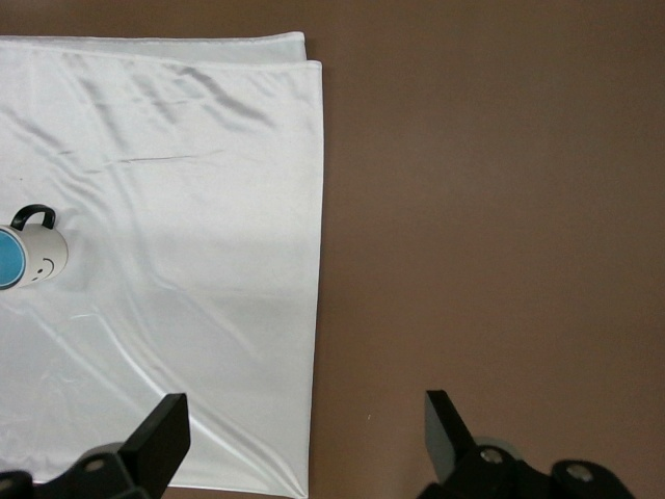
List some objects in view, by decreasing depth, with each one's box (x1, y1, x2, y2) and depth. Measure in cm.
white cloth: [0, 33, 323, 497], 59.6 cm
white mug: [0, 205, 69, 290], 54.2 cm

